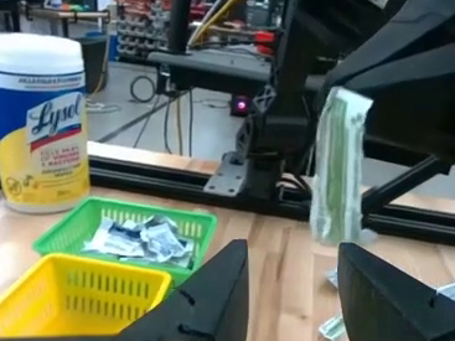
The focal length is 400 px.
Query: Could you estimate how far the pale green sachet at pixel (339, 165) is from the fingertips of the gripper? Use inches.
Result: 1.1 inches in a straight line.
